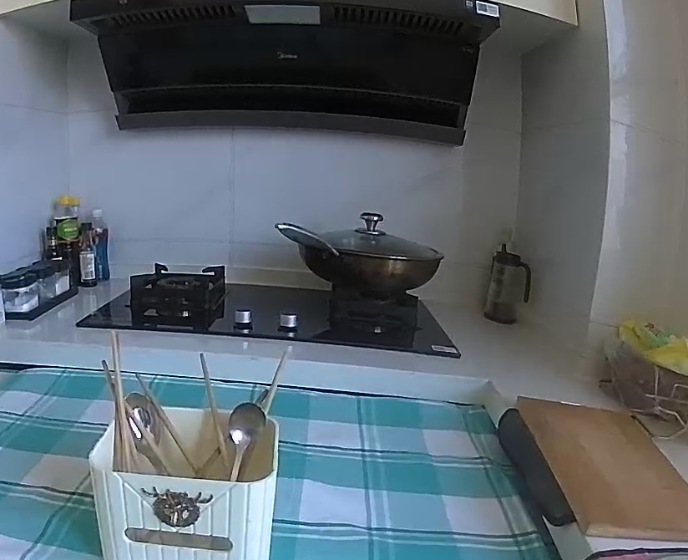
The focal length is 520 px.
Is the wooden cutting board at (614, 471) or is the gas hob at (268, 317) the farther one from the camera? That would be the gas hob.
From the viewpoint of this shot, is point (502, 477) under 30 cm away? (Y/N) N.
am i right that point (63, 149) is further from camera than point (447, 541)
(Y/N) Y.
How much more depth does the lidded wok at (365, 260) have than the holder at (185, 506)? 63.0 cm farther.
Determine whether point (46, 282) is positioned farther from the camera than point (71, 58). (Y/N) N.
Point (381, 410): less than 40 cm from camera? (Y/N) N.
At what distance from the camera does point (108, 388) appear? Somewhere near 77.6 cm.
